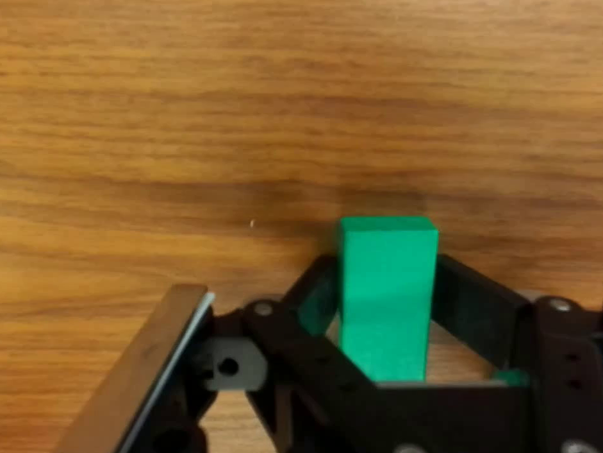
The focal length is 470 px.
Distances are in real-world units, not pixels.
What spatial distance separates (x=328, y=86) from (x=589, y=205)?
3.69 inches

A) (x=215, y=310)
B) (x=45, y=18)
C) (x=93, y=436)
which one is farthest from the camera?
(x=215, y=310)

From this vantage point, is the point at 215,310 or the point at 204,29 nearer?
the point at 204,29

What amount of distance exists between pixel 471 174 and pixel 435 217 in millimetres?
18

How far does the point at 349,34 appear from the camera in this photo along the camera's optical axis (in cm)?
13.7

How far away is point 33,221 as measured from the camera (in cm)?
15.6

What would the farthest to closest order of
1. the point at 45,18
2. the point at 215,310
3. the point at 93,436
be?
the point at 215,310
the point at 45,18
the point at 93,436

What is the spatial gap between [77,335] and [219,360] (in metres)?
0.10

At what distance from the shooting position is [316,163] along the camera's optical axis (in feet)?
0.49

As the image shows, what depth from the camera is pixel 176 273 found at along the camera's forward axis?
0.16m

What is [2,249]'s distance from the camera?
0.524 feet

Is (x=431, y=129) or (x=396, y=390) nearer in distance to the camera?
(x=396, y=390)

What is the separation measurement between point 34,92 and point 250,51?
6.7 cm

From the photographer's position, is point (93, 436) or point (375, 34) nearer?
point (93, 436)

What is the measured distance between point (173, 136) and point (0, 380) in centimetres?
11.8

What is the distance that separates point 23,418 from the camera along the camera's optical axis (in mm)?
184

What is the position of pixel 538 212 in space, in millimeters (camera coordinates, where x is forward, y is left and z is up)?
(154, -78, 5)

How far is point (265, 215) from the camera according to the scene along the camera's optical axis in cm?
15.6

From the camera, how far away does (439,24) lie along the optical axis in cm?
13.6

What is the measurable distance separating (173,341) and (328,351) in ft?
0.11

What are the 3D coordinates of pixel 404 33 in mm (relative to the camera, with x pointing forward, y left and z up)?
(136, -30, 56)

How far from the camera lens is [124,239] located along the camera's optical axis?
15.9 centimetres

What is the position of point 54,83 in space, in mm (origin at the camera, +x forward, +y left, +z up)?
(142, 74, 43)
